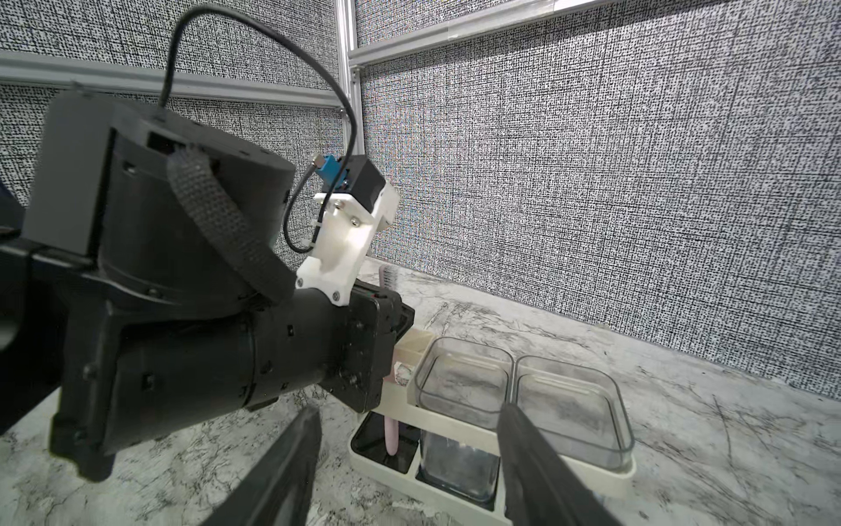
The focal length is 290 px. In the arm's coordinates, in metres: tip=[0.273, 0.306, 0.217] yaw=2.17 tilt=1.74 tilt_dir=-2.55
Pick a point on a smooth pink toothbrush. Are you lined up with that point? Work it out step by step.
Smooth pink toothbrush: pixel (391, 435)
Where the gripper would land if lowered vertically: below the picture
Gap right in the picture ≈ -0.028 m
Gap up in the picture ≈ 0.142 m
Picture right, in the arm's axes = (cos(yaw), sin(yaw)) = (cos(2.17), sin(2.17)) = (-0.564, 0.826)
Picture up, in the arm's axes = (-sin(yaw), cos(yaw)) = (-0.826, -0.564)
Move = gap right × picture right + gap up × picture up = -0.028 × (-0.564, 0.826) + 0.142 × (-0.826, -0.564) = (-0.101, -0.103) m
New position = tip + move = (0.273, 0.306) + (-0.101, -0.103) = (0.172, 0.203) m
Distance to move = √((-0.101)² + (-0.103)²) = 0.144 m
Lined up (within 0.02 m)? 0.144 ≥ 0.02, so no
